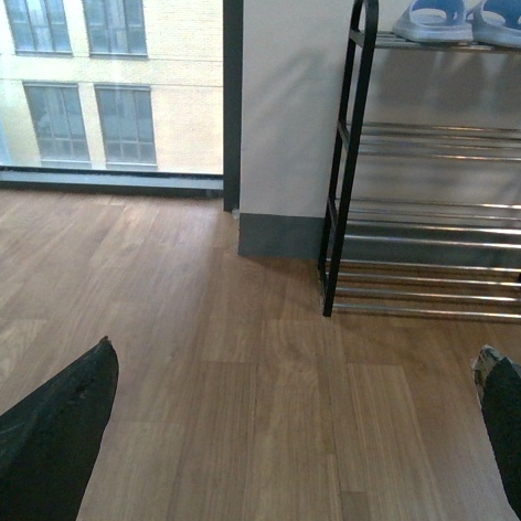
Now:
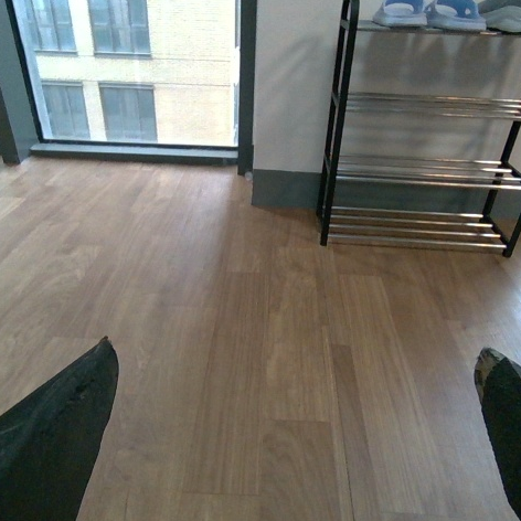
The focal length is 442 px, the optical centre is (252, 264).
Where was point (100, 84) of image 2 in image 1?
[96, 85]
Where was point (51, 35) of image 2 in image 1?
[45, 36]
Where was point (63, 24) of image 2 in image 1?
[58, 25]
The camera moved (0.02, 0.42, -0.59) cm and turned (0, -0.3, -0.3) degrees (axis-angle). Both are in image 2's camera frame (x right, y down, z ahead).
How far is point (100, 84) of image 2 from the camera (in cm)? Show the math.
Same point in image 1: (96, 85)
Lens distortion: small
Corrected for the turn = (96, 85) rotated by (0, 0.3, 0.3) degrees = (100, 85)
Shift in y = 85 − 84 = 1 px, too small to triangulate
Estimated depth ≈ 165.9 cm
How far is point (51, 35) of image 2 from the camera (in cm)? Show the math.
Same point in image 1: (45, 36)
Lens distortion: small
Corrected for the turn = (45, 36) rotated by (0, 0.3, 0.3) degrees = (49, 35)
Shift in x = 49 − 51 = -2 px, too small to triangulate
Estimated depth ≈ 158.8 cm
